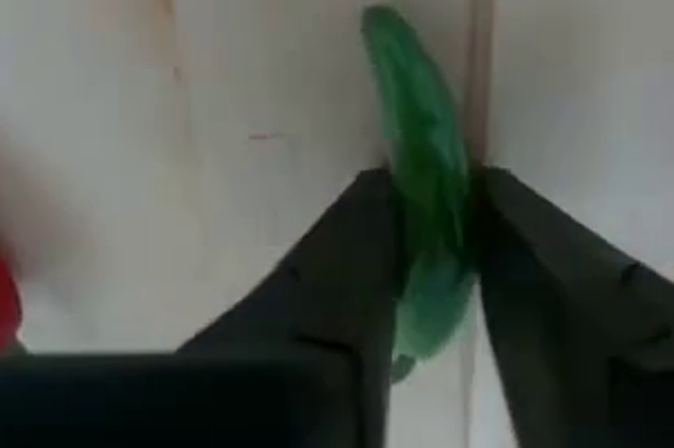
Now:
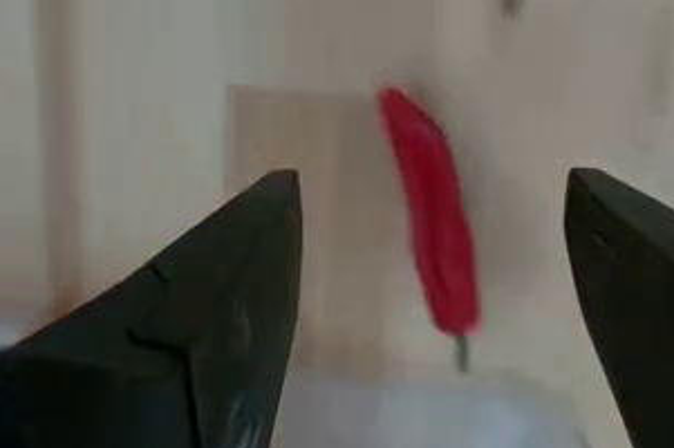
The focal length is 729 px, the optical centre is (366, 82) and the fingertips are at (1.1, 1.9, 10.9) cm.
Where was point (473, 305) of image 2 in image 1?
[6, 296]
